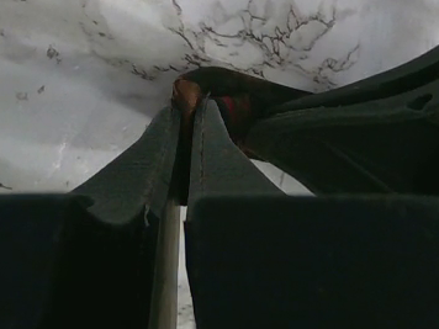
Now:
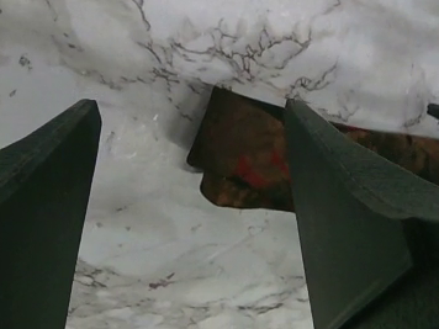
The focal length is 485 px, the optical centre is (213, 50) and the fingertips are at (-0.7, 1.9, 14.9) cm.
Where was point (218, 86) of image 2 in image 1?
[250, 72]
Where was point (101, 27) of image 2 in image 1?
[132, 13]
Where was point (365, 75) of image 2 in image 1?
[385, 53]
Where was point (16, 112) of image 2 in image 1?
[46, 111]
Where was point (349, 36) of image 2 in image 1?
[370, 14]
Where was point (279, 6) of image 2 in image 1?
out of view
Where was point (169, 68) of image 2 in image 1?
[201, 54]
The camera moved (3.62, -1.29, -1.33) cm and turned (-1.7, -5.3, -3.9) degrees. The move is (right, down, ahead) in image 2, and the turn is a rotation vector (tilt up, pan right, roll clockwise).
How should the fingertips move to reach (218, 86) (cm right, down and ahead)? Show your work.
Same point in image 1: (250, 72)
Lens distortion: small
Without the rotation = (250, 72) rotated by (1.7, 5.3, 3.9) degrees = (294, 62)
Shift in x = 294 - 218 = 76 px
Pixels from centre = 294 - 213 = 81 px
Depth = (focal length × move right - pixels from centre × move ahead) / shift = (485 × 3.62 - 81 × (-1.33)) / 76 = (1755.7 - (-107.73)) / 76 = 1863.43 / 76 = 24.5 cm
Right of the camera = (x - centre x) × depth / focal length = (218 - 213) × 24.5 / 485 = 0.3 cm
Down from the camera = (y - centre y) × depth / focal length = (86 - 50) × 24.5 / 485 = 1.8 cm
Offset = (right, down, depth) - fingertips = (0.3, 1.8, 24.5) - (-0.7, 1.9, 14.9) = (1.0, -0.1, 9.6) cm
Is that point where the fingertips would close? no
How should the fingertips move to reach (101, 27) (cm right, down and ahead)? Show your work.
Same point in image 1: (132, 13)
Lens distortion: small
Without the rotation = (132, 13) rotated by (1.7, 5.3, 3.9) degrees = (181, -5)
Shift in x = 181 - 101 = 80 px
Pixels from centre = 181 - 213 = -32 px
Depth = (focal length × move right - pixels from centre × move ahead) / shift = (485 × 3.62 - (-32) × (-1.33)) / 80 = (1755.7 - 42.56) / 80 = 1713.14 / 80 = 21.4 cm
Right of the camera = (x - centre x) × depth / focal length = (101 - 213) × 21.4 / 485 = -4.9 cm
Down from the camera = (y - centre y) × depth / focal length = (27 - 50) × 21.4 / 485 = -1.0 cm
Offset = (right, down, depth) - fingertips = (-4.9, -1.0, 21.4) - (-0.7, 1.9, 14.9) = (-4.2, -2.9, 6.5) cm
Is that point where the fingertips would close? no
